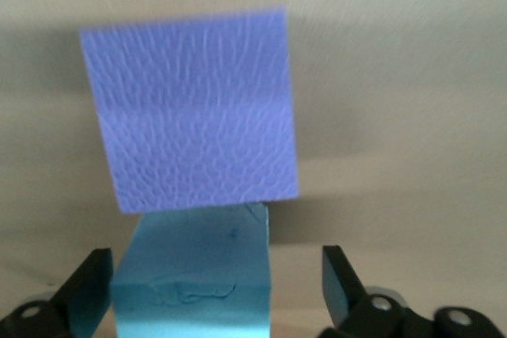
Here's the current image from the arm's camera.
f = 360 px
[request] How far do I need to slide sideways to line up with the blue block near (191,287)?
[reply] 0.7 centimeters left
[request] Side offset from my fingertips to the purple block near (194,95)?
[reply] 0.4 centimeters left
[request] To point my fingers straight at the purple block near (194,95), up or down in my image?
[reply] up
